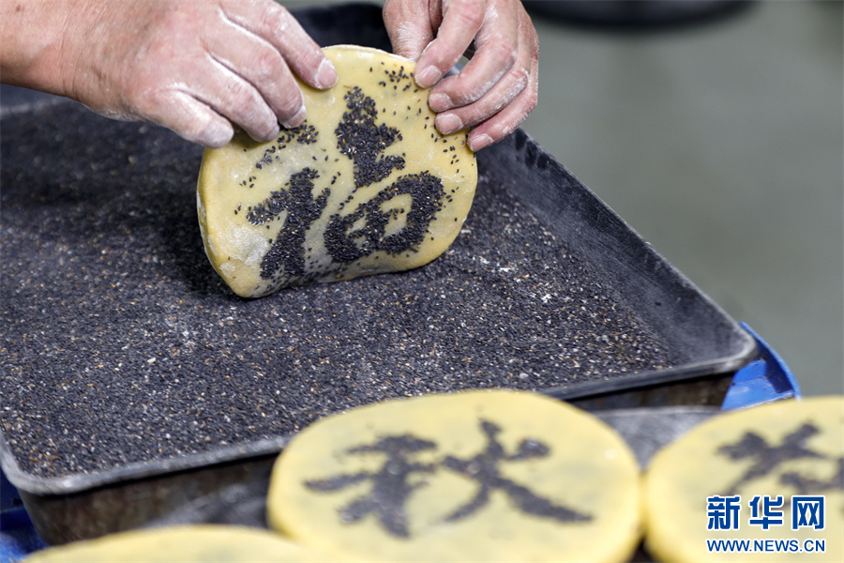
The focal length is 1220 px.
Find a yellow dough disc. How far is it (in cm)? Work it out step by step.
Location: (338, 184)
Edges: (206, 250), (465, 131)
Apparent span = √((465 − 206)² + (250 − 131)²) = 285 px
Real span ≈ 15.5 cm
Distance = focal length × real span ÷ apparent span = 1220 × 15.5 ÷ 285 = 66.4 cm
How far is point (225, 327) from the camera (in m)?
0.667
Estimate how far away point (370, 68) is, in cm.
63.7
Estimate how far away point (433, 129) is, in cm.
67.2
